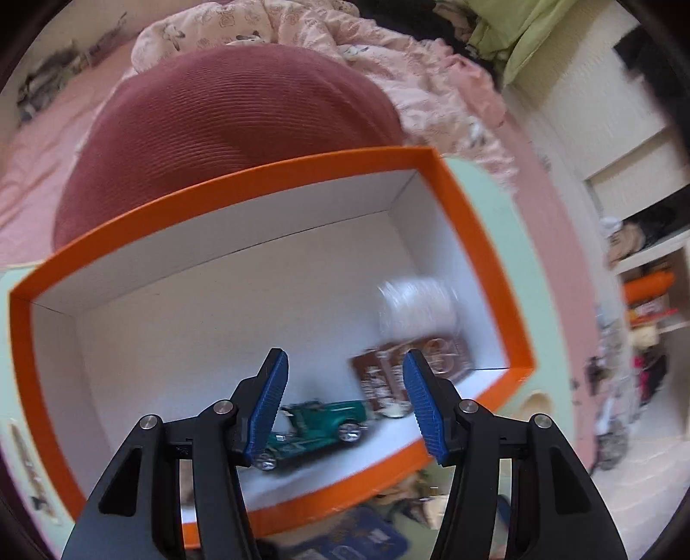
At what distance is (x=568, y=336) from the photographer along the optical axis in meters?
0.46

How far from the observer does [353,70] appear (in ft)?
0.58

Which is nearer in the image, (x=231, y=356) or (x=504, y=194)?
(x=231, y=356)

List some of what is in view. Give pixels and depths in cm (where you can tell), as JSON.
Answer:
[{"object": "green toy car", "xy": [321, 424]}, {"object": "orange box", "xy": [468, 228]}, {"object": "dark red cushion", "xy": [224, 129], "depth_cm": 12.6}, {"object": "brown printed packet", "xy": [375, 379], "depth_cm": 13.9}]

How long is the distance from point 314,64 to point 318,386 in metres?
0.23

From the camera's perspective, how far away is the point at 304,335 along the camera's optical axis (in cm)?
14.1

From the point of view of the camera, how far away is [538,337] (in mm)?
176

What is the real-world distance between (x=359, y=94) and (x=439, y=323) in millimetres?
172

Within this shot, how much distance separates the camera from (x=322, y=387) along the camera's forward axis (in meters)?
0.14

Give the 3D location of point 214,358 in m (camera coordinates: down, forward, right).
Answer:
(0.036, 0.126, -0.068)

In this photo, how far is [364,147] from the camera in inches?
6.50

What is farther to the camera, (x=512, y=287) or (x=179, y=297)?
(x=512, y=287)

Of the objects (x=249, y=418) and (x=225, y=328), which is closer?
(x=249, y=418)

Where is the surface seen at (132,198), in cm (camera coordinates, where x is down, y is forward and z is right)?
(-5.5, 11.5, -12.6)

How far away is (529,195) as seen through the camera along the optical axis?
1.743 ft

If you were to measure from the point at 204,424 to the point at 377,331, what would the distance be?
0.356 feet

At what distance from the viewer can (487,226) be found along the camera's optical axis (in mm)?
190

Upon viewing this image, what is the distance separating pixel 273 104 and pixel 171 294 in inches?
5.11
